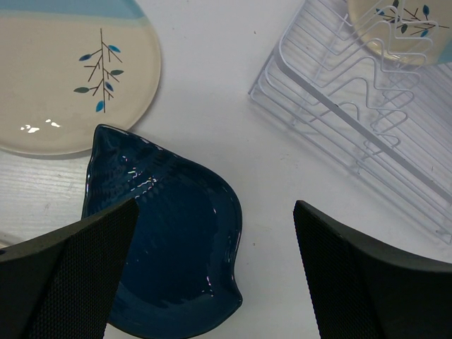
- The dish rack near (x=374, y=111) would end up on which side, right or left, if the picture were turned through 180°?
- left
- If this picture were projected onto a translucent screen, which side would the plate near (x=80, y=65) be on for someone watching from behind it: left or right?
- right
